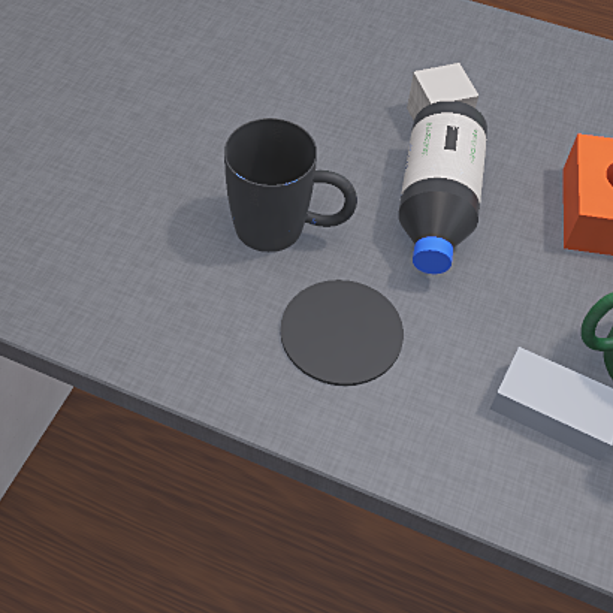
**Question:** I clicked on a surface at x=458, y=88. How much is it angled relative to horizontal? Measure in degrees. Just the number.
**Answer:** 0

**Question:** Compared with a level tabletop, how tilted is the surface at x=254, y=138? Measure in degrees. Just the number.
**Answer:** 89

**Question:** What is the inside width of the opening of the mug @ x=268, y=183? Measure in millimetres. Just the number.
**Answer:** 69

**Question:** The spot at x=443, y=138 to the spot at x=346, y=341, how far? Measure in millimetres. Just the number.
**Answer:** 187

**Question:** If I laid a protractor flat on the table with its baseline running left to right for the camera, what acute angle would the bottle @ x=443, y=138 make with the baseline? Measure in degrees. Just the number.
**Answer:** 80

